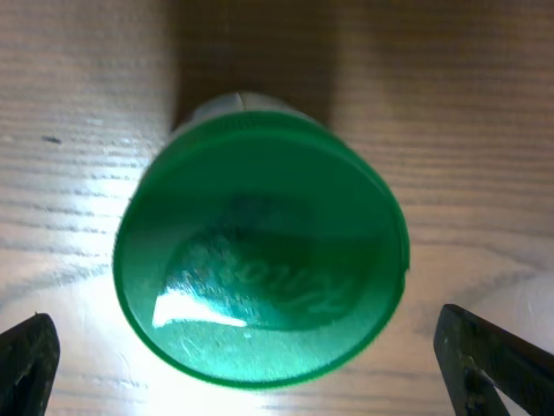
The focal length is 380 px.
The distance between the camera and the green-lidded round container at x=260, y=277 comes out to 8.4 centimetres.
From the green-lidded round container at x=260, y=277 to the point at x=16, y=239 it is 13.3 centimetres.
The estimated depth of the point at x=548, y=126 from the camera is 17.1 centimetres.
